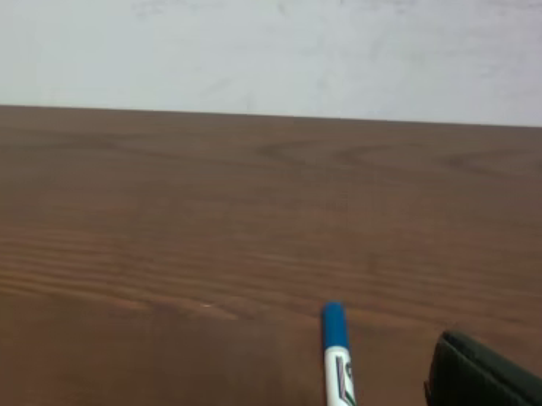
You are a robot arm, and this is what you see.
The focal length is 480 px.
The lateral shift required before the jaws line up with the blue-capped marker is 7.3 cm to the right.
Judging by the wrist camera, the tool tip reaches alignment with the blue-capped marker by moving down.
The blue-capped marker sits 25.0 cm from the camera.
